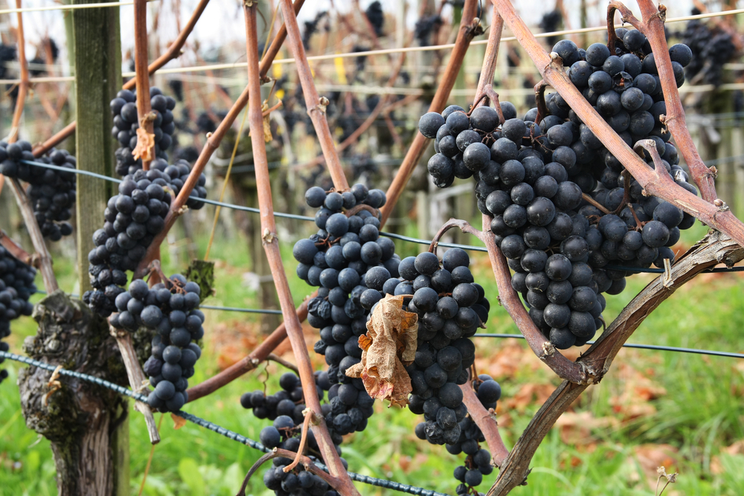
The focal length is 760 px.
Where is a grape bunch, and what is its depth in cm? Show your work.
Location: (571, 183)
Endpoints: (550, 341), (593, 44)
Apparent span = sqrt((593 - 550)^2 + (341 - 44)^2) = 300 px
Actual span: about 17.2 cm
Depth = focal length * actual span / apparent span = 760 * 17.2 / 300 = 43.6 cm
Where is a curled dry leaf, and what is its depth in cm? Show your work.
Location: (387, 351)
Endpoints: (382, 398), (393, 296)
Apparent span = sqrt((393 - 382)^2 + (398 - 296)^2) = 103 px
Actual span: about 6.1 cm
Depth = focal length * actual span / apparent span = 760 * 6.1 / 103 = 45.0 cm
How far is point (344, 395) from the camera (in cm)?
51.8
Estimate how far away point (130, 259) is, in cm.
63.9
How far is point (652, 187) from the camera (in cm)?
40.9
